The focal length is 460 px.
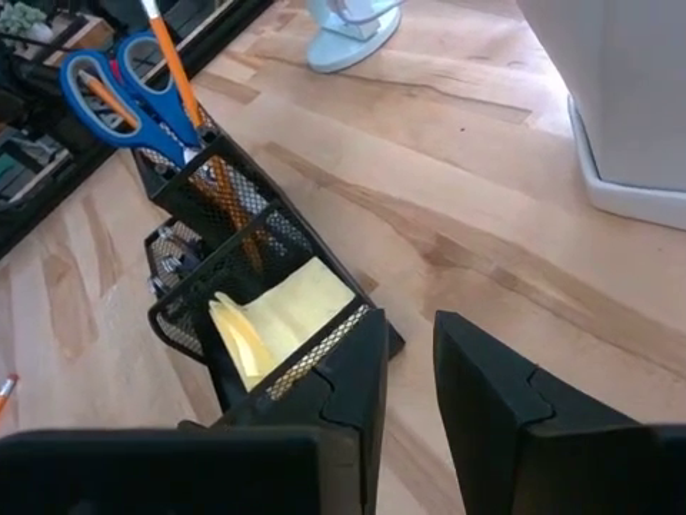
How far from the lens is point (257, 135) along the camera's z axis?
17.94 inches

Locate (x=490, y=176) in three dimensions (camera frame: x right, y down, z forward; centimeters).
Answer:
(8.8, -4.8, 27.1)

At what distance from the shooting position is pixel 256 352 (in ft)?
0.792

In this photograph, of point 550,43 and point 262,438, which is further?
point 550,43

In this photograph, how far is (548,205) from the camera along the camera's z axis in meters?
0.240

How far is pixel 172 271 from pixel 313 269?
0.297 feet

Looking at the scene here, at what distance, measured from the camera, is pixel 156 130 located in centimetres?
29.3

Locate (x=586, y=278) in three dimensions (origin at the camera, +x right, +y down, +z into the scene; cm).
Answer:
(11.2, 1.0, 20.7)

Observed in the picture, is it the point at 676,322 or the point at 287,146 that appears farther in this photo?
the point at 287,146

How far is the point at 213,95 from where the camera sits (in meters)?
0.582

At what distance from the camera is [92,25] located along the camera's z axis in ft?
4.801

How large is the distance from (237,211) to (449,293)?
13.4 centimetres

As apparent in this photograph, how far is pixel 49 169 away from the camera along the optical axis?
27.50 inches

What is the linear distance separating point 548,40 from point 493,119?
132mm

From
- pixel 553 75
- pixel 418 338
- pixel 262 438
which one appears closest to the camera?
pixel 262 438

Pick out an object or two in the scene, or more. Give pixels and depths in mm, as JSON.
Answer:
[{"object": "orange pencil", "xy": [175, 65], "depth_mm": 289}]

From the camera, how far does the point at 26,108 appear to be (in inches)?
22.47

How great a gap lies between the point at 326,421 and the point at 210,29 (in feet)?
2.427
